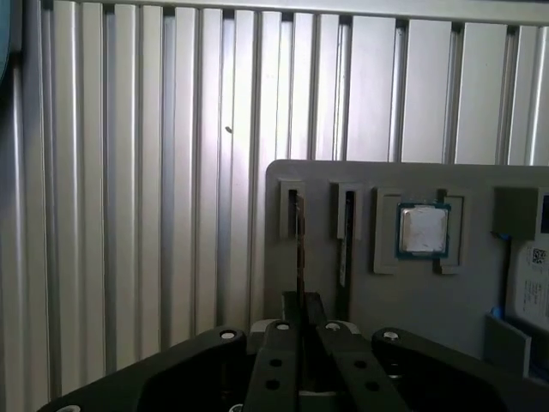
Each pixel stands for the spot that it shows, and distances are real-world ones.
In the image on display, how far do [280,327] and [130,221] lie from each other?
0.157 metres

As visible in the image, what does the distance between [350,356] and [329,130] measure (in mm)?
172

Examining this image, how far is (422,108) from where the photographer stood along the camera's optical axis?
23.6 centimetres

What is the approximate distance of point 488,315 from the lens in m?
0.239

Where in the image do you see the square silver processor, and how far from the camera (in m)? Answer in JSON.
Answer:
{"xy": [422, 231], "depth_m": 0.223}

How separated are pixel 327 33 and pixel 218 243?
0.163 metres

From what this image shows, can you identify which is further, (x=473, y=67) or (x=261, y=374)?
(x=473, y=67)

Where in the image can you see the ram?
(298, 239)

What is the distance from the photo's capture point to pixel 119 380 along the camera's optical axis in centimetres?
8.4

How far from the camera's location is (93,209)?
0.768 ft

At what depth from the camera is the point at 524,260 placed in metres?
0.220

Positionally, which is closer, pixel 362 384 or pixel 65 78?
pixel 362 384

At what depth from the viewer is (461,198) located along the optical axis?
0.739ft

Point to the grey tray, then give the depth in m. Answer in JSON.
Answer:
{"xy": [386, 180], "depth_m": 0.229}

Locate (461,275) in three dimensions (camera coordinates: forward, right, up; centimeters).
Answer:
(23.9, 13.3, -4.7)

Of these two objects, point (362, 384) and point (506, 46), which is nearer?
point (362, 384)

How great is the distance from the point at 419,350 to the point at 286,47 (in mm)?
203

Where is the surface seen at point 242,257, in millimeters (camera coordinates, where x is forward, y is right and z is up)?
(241, -23, -34)

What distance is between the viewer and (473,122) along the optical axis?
0.780 feet

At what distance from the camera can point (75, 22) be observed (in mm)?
223
